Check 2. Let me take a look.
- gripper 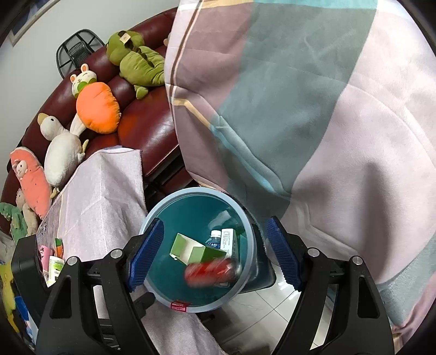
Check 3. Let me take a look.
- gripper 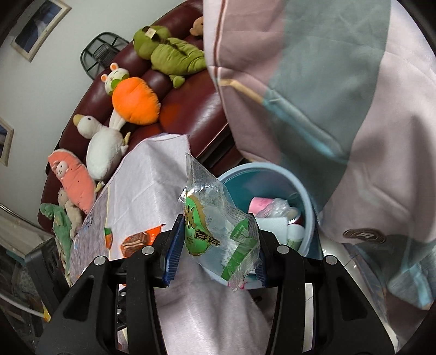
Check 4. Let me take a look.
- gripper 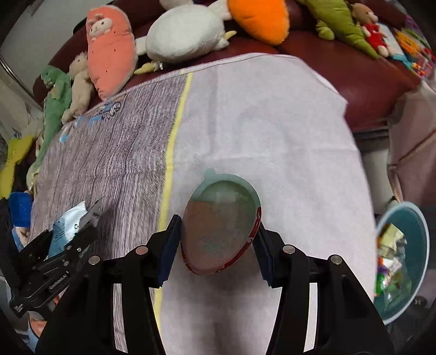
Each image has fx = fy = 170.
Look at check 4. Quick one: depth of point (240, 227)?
Estimated at 9 centimeters.
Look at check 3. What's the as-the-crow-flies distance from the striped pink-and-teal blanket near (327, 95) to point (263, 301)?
Just about 72 centimeters.
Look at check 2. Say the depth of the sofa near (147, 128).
Somewhere near 56 centimeters.
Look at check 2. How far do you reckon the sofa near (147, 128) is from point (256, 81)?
Close to 50 centimeters.
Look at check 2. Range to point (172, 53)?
Estimated at 25 centimeters.
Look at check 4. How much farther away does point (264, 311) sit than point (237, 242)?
3 centimeters, approximately.
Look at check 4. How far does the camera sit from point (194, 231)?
Around 11 centimeters.
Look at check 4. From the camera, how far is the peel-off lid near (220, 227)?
Looks like 10 centimeters.
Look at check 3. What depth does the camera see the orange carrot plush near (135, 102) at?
It's about 76 centimeters away.
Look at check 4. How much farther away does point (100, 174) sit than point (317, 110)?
Point (100, 174) sits 6 centimeters further back.
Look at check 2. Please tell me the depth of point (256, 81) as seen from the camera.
It's about 16 centimeters away.
